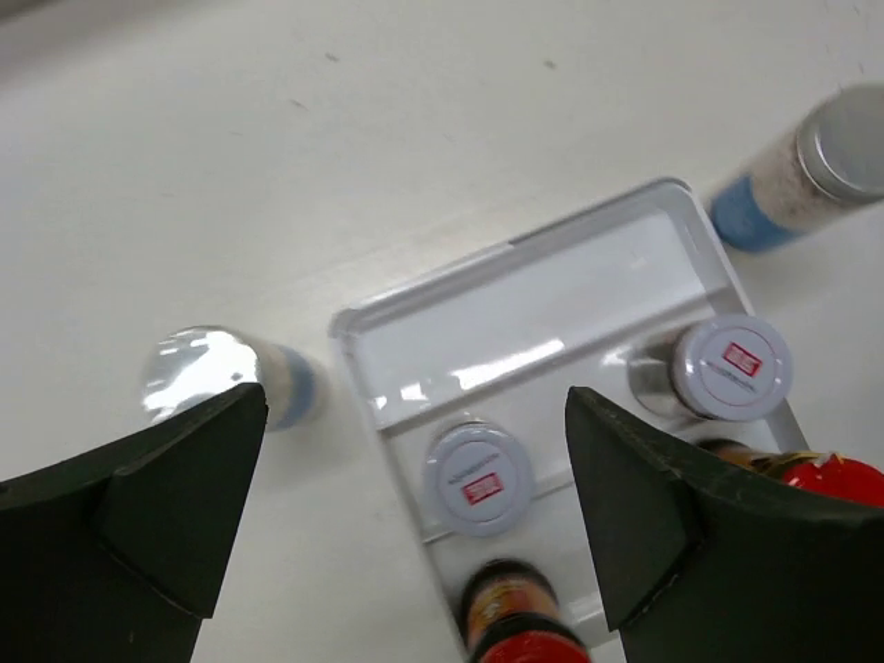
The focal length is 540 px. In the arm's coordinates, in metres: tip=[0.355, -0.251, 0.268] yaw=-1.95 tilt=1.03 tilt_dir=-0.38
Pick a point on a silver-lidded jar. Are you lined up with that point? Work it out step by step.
Silver-lidded jar: pixel (203, 359)
Where the gripper would land, going straight down: (427, 409)
Gap right in the image ≈ -0.106 m
Gap up in the image ≈ 0.021 m
Image right, in the arm's axes = (cos(yaw), sin(yaw)) = (cos(-1.95), sin(-1.95)) = (-0.370, -0.929)
Image up, in the arm's axes = (-sin(yaw), cos(yaw)) = (0.929, -0.370)
Move = gap right * image right + gap up * image up = -0.106 * (-0.370, -0.929) + 0.021 * (0.929, -0.370) = (0.059, 0.091) m
Target = tip + move = (0.355, -0.251) + (0.059, 0.091) = (0.414, -0.160) m
Distance to move = sqrt(0.059^2 + 0.091^2) = 0.108 m
Lined up (within 0.02 m)? 0.108 >= 0.02, so no
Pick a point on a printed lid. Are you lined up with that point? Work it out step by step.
Printed lid: pixel (477, 470)
Where the gripper would land, going straight down: (427, 409)
Gap right in the image ≈ 0.029 m
Gap up in the image ≈ -0.035 m
Image right, in the arm's axes = (cos(yaw), sin(yaw)) = (cos(-1.95), sin(-1.95)) = (-0.370, -0.929)
Image up, in the arm's axes = (-sin(yaw), cos(yaw)) = (0.929, -0.370)
Move = gap right * image right + gap up * image up = 0.029 * (-0.370, -0.929) + (-0.035) * (0.929, -0.370) = (-0.043, -0.014) m
Target = tip + move = (0.355, -0.251) + (-0.043, -0.014) = (0.312, -0.265) m
Distance to move = sqrt((-0.043)^2 + (-0.014)^2) = 0.045 m
Lined up (within 0.02 m)? 0.045 >= 0.02, so no
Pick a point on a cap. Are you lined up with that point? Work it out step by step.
Cap: pixel (732, 365)
Where the gripper would land, going straight down: (427, 409)
Gap right in the image ≈ 0.173 m
Gap up in the image ≈ 0.023 m
Image right, in the arm's axes = (cos(yaw), sin(yaw)) = (cos(-1.95), sin(-1.95)) = (-0.370, -0.929)
Image up, in the arm's axes = (-sin(yaw), cos(yaw)) = (0.929, -0.370)
Move = gap right * image right + gap up * image up = 0.173 * (-0.370, -0.929) + 0.023 * (0.929, -0.370) = (-0.043, -0.169) m
Target = tip + move = (0.355, -0.251) + (-0.043, -0.169) = (0.312, -0.420) m
Distance to move = sqrt((-0.043)^2 + (-0.169)^2) = 0.174 m
Lined up (within 0.02 m)? 0.174 >= 0.02, so no
